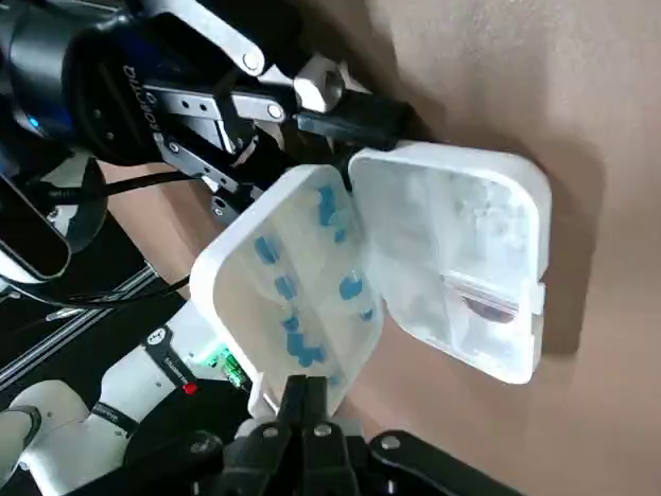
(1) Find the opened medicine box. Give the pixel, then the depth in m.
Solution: <458, 261>, 0.156m
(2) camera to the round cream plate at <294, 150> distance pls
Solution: I don't see the round cream plate anywhere in the frame.
